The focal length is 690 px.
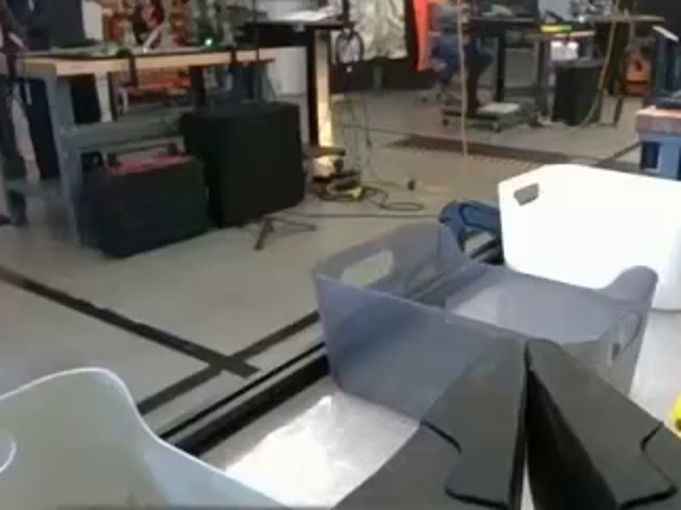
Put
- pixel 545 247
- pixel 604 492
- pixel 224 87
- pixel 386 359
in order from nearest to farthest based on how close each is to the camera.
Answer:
pixel 604 492 < pixel 386 359 < pixel 545 247 < pixel 224 87

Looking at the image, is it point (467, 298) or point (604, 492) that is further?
point (467, 298)

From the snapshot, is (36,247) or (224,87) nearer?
(36,247)

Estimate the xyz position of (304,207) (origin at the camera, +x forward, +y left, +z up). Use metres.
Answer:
(3.941, 0.181, 0.265)

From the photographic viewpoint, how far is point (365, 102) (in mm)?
5084

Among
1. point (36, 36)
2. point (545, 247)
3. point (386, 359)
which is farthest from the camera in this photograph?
point (36, 36)

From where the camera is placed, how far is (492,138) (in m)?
4.898

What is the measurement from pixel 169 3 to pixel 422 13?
187.1cm

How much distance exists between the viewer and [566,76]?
15.336ft

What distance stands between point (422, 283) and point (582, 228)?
17.3cm

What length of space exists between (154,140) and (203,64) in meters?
0.457

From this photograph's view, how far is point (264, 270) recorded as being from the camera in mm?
3073

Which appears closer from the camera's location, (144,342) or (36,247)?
(144,342)

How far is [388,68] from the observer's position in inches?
195.93

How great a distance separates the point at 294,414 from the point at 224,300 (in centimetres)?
239.6

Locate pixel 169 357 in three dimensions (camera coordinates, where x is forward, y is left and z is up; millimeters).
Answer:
(2389, 546, -338)

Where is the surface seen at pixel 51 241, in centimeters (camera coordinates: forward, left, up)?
(359.3, 136.3, 6.5)

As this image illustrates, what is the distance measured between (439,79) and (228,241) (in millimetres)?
2314

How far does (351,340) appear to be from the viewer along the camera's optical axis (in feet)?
1.476

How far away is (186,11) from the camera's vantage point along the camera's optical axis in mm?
3914

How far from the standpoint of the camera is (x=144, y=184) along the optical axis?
130.33 inches

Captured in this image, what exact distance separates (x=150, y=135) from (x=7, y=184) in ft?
2.471

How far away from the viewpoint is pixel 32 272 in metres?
3.198
